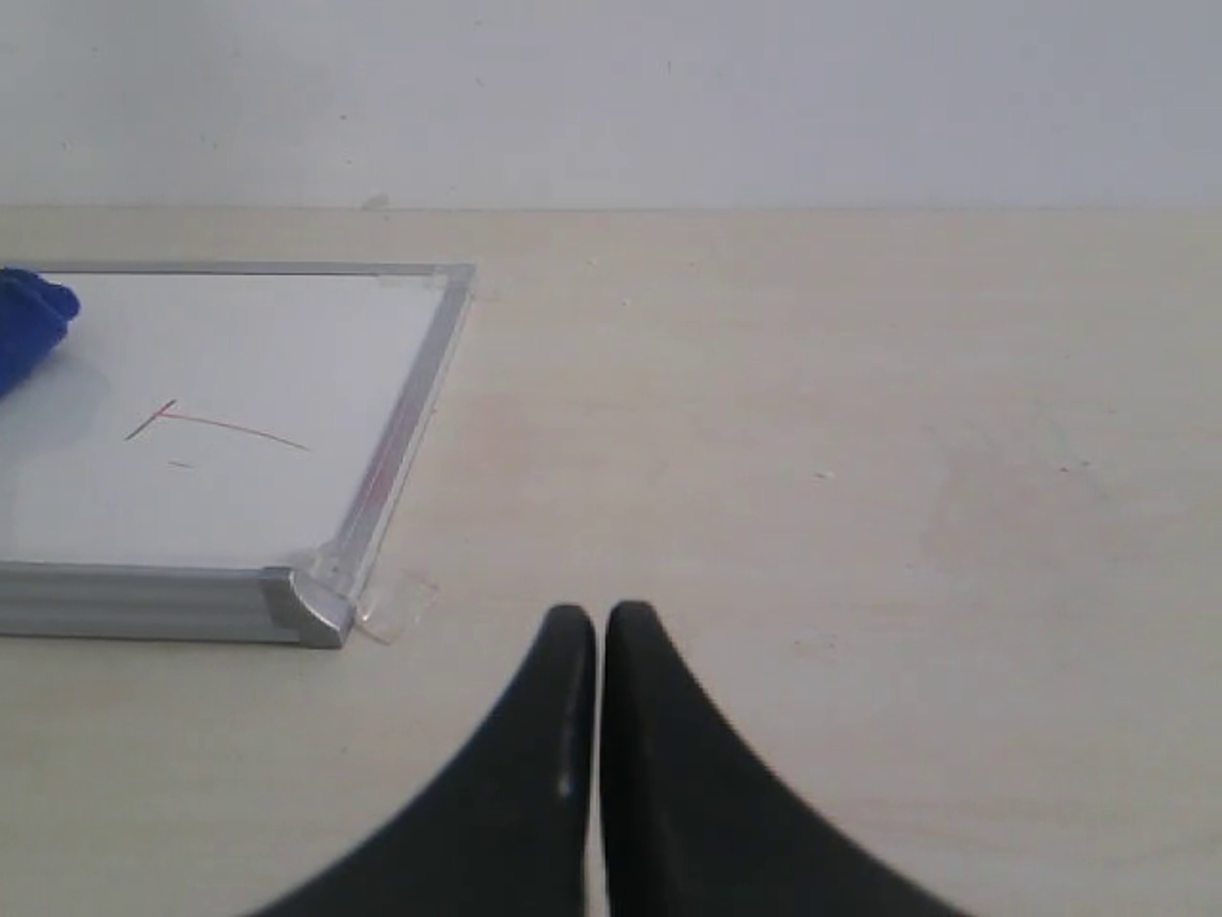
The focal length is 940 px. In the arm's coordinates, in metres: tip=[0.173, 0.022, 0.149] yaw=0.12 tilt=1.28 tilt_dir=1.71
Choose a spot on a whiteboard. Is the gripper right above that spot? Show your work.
Whiteboard: at (222, 421)
Spot straight below the gripper: below the picture
Gap right in the picture ≈ -0.186 m
Gap up in the picture ≈ 0.276 m
Picture right, in the arm's axes = (cos(yaw), sin(yaw)) = (cos(0.12), sin(0.12)) = (0.993, 0.120)
Picture up, in the arm's axes = (-sin(yaw), cos(yaw)) = (-0.120, 0.993)
Move = gap right × picture right + gap up × picture up = -0.186 × (0.993, 0.120) + 0.276 × (-0.120, 0.993) = (-0.218, 0.252) m
Target = tip + move = (0.173, 0.022) + (-0.218, 0.252) = (-0.045, 0.274) m
Distance to move = √((-0.218)² + 0.252²) = 0.333 m
Lined up (within 0.02 m)? 0.333 ≥ 0.02, so no
